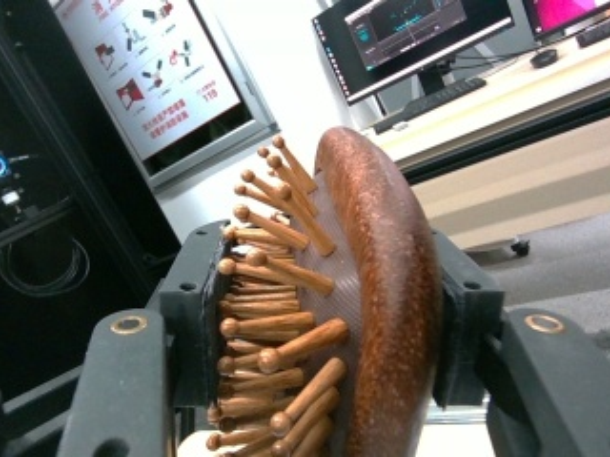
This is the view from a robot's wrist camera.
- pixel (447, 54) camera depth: 1458 millimeters
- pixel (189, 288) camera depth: 82 millimeters
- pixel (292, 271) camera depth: 90 millimeters
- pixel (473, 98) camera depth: 1261 millimeters
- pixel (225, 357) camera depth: 85 millimeters
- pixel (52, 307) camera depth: 1254 millimeters
